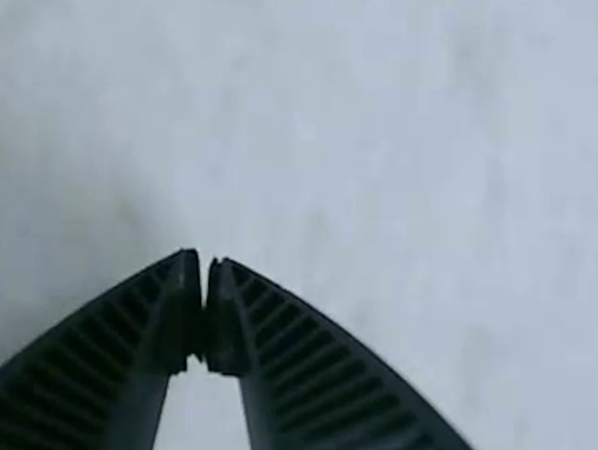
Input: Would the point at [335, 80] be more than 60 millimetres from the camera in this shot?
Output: Yes.
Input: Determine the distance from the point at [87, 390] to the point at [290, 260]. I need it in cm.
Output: Around 6.5 centimetres.
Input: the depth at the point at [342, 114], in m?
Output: Around 0.159 metres.
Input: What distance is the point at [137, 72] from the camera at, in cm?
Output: Around 13.7 centimetres.
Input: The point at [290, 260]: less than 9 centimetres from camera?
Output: No.
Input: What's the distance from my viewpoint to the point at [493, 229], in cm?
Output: Around 17.5 centimetres.
